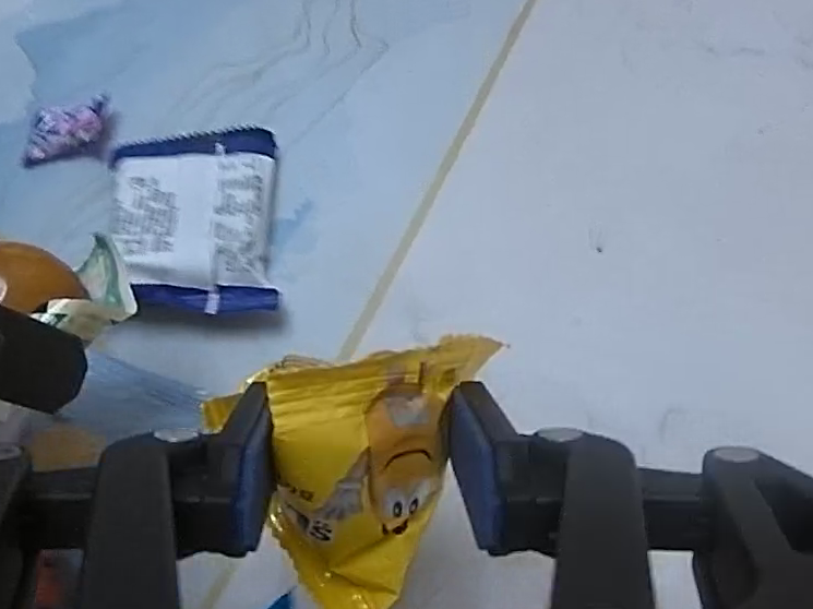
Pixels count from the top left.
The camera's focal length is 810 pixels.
To grasp the blue packet at column 200, row 193, the gripper must open about 0.056 m.
The depth of the yellow candy bag at column 358, row 445 is 0.128 m.
The Euclidean distance from the blue packet at column 200, row 193 to the yellow candy bag at column 358, row 445 measures 0.173 m.
